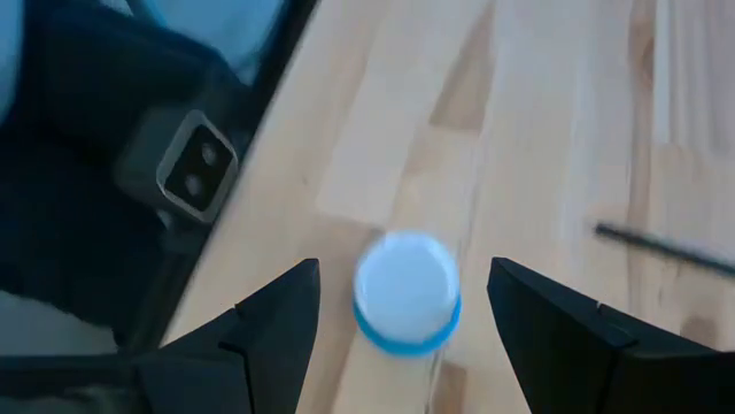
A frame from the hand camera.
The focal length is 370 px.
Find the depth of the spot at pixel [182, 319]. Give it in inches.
It's 7.7 in away.
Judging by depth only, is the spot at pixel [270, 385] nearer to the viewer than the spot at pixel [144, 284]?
yes
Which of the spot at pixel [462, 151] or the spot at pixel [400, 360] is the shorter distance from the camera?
I'd say the spot at pixel [400, 360].
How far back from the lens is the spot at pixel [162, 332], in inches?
I'd say 7.6 in.
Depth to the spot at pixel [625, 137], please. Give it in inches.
8.3 in from the camera.
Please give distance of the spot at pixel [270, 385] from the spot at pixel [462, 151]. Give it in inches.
Around 7.1 in, point to point.
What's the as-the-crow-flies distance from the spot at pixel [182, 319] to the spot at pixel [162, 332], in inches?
It comes to 0.5 in.
